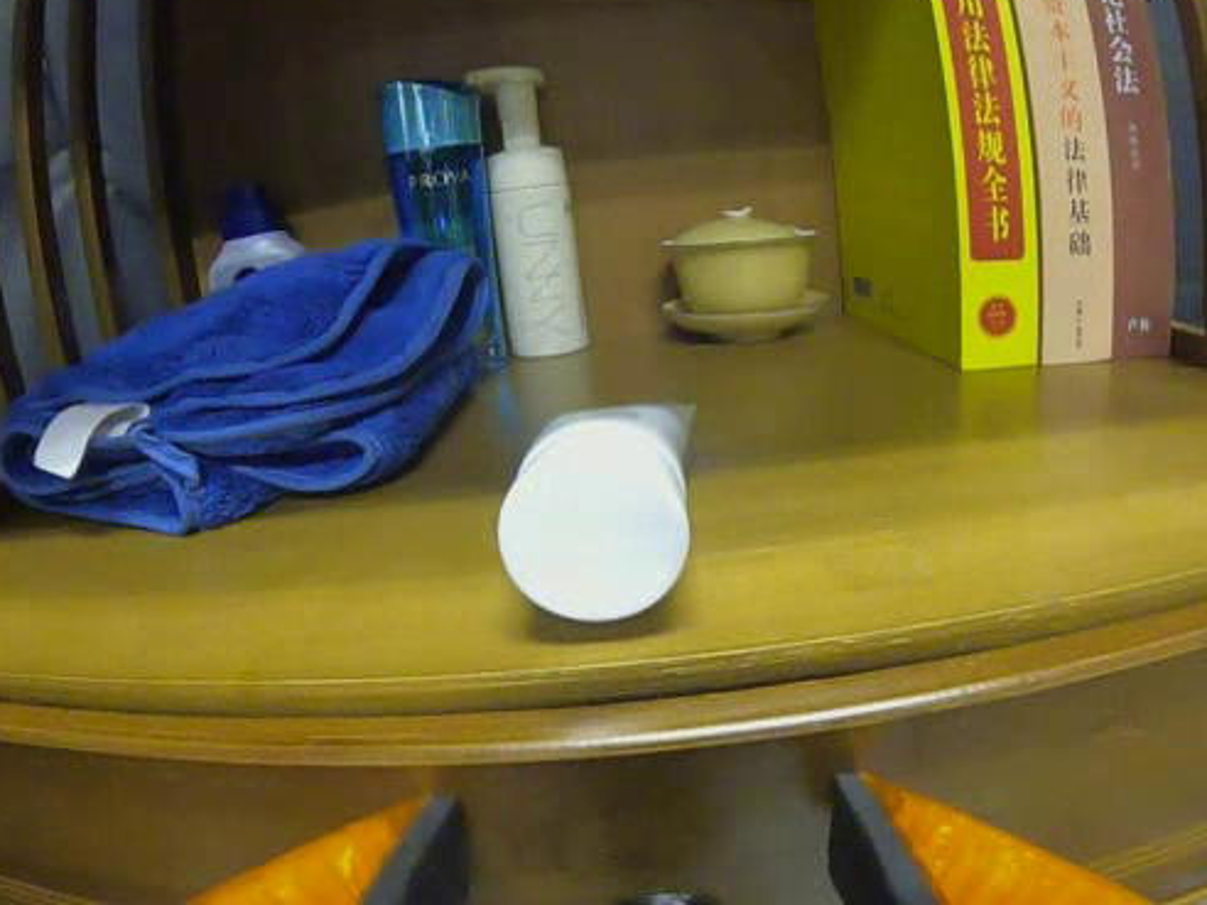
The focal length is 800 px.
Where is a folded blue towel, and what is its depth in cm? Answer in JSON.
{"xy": [253, 396], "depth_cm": 23.4}
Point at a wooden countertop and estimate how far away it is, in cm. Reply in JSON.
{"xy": [1011, 528], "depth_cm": 18.0}
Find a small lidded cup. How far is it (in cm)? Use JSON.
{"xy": [742, 271], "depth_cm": 38.6}
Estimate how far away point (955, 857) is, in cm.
10.8
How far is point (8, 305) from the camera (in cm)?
27.4
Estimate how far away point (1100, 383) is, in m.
0.29
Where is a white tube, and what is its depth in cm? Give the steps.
Pixel: (599, 508)
Edge pixels: (499, 512), (688, 516)
Size in pixels = √((688 - 499)² + (516 - 512)²) = 189 px
Actual size ≈ 3.6 cm
Distance from the camera = focal length × actual size / size in pixels = 800 × 3.6 / 189 = 15.2 cm
